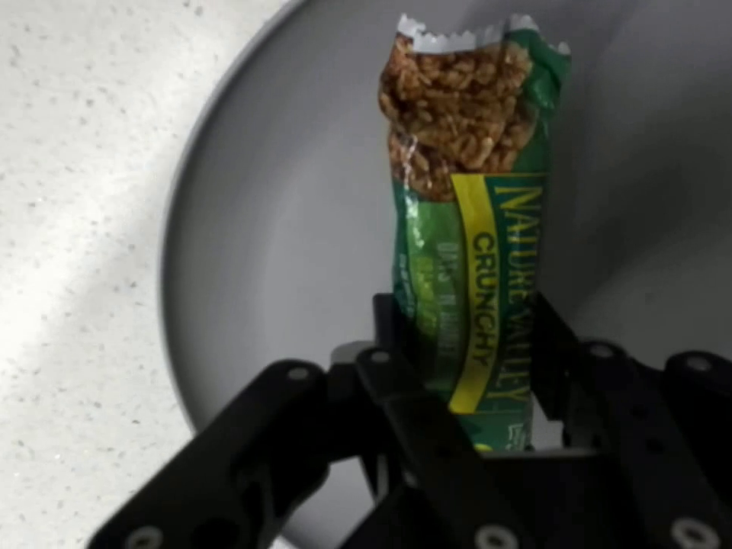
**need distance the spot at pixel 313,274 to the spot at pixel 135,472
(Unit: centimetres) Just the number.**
12.2

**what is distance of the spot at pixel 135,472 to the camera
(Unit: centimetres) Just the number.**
24.0

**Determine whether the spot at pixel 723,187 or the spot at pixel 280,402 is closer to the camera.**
spot at pixel 280,402

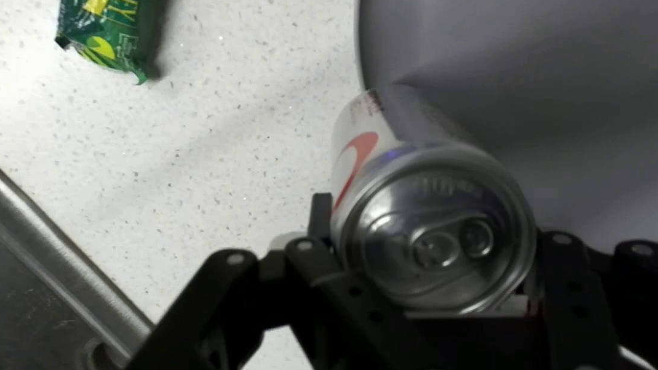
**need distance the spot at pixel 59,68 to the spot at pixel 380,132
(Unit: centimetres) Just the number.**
20.1

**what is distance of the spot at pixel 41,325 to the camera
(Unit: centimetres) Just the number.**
51.6

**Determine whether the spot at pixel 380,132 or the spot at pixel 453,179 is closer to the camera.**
spot at pixel 453,179

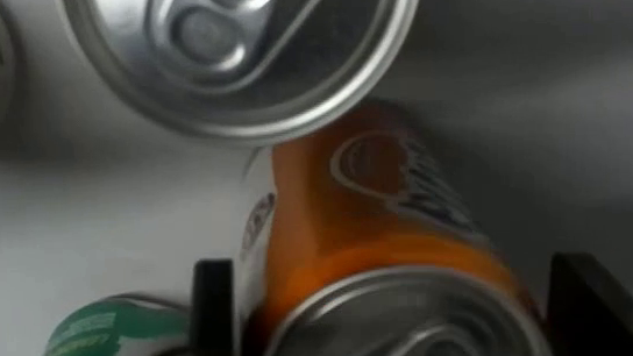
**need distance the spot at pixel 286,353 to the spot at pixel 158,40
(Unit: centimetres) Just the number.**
5.6

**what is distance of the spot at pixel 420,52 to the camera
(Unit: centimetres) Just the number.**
23.6

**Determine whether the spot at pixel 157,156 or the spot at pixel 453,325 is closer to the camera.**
spot at pixel 453,325

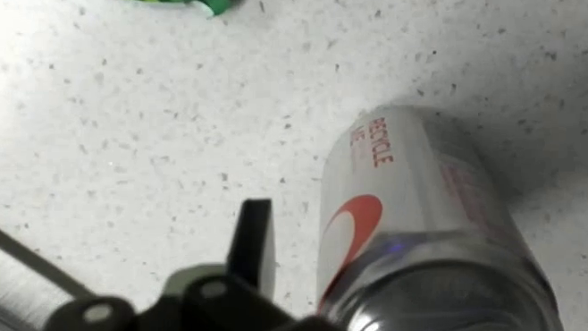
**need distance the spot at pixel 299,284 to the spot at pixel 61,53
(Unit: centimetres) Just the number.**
12.3

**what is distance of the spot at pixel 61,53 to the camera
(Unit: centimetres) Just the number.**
22.9

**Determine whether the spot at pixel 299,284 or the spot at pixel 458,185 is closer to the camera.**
spot at pixel 458,185

